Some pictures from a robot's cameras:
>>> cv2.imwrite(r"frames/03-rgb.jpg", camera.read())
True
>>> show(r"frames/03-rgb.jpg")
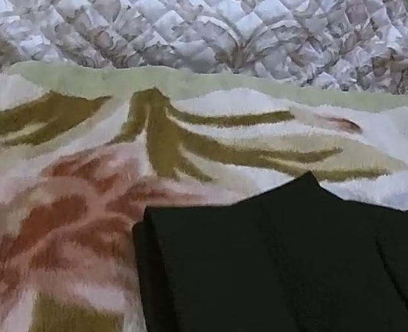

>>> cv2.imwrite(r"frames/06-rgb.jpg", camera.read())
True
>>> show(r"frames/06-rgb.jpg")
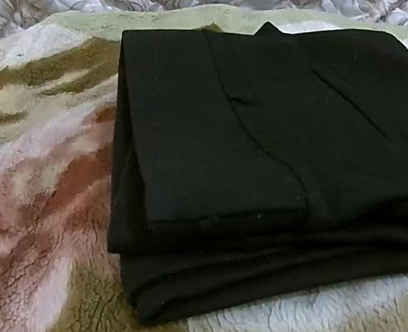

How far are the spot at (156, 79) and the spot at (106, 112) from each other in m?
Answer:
0.068
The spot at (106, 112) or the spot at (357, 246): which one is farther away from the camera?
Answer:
spot at (106, 112)
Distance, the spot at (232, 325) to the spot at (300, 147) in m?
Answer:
0.074
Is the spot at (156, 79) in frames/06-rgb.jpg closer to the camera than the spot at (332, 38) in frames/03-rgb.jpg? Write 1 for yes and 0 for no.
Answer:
1
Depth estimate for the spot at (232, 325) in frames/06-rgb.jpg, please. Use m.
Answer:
0.121
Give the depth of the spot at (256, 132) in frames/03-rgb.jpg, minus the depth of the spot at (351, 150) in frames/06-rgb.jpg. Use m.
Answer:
0.201
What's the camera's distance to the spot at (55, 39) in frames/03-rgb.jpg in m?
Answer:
0.434
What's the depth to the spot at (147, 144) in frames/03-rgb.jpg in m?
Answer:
0.325
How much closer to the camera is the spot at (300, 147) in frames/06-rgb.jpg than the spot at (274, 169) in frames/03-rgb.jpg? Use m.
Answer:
0.161
